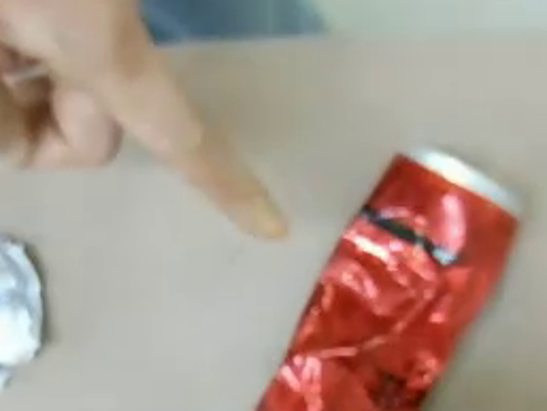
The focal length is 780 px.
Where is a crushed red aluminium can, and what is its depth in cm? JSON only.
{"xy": [411, 273], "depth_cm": 26.4}
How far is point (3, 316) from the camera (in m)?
0.333
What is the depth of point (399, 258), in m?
0.264
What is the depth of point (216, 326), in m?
0.321
